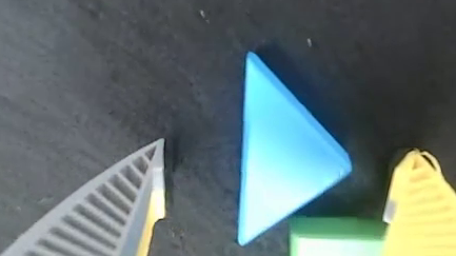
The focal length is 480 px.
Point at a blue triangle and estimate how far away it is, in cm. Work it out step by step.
Pixel: (281, 150)
Endpoints: (241, 148), (347, 153)
Apparent size = √((347 - 241)² + (153 - 148)²) = 106 px
Actual size ≈ 2.2 cm
Distance from the camera = focal length · actual size / apparent size = 480 · 2.2 / 106 = 10.0 cm
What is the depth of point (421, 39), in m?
0.091
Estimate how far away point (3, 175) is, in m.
0.116
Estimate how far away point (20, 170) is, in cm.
11.4
